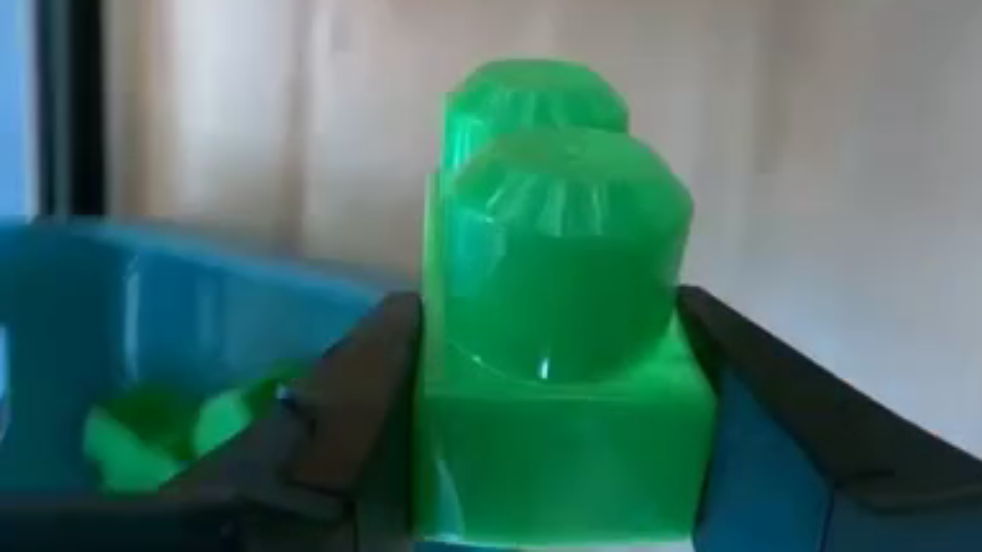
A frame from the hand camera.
Edge to edge, how wide is the green block seen at [556, 351]? Use m. Answer: 0.028 m
What is the real-world size of the green block seen at [556, 351] at its longest? Use m. Answer: 0.063 m
what is distance of the green block seen at [556, 351] to the camera
Use m. Answer: 0.084 m
